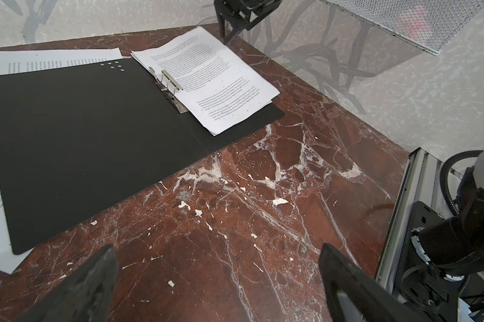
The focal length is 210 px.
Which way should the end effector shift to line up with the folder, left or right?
left
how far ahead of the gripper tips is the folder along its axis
23.0 cm
